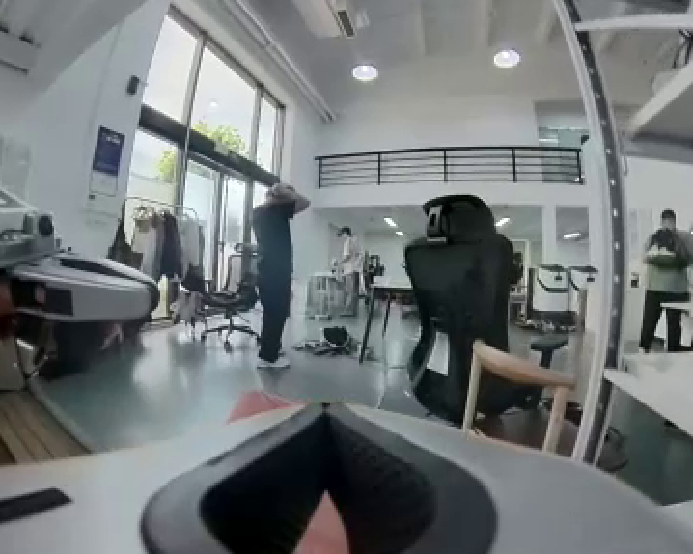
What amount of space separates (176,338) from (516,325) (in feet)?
17.296

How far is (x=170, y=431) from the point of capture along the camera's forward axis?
4.600ft

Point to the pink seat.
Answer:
[323,539]

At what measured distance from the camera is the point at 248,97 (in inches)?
187.07

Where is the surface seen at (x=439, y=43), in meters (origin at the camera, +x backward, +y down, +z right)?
(-5.223, -5.113, 2.132)

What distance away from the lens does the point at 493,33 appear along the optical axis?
478.9 centimetres

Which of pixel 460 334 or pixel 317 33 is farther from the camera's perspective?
pixel 317 33

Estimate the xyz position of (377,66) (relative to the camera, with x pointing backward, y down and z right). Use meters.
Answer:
(-5.928, -4.955, 0.798)

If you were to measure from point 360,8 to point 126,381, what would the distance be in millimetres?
6038

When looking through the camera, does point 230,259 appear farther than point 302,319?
No

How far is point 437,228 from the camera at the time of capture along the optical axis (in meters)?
1.052

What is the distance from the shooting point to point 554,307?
4595 millimetres

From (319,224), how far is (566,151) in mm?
5877

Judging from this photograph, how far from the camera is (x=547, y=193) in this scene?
5214mm

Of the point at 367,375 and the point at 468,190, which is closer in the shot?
the point at 367,375

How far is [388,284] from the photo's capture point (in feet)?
8.990

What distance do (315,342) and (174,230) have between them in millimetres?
2026

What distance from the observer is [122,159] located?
238.7cm
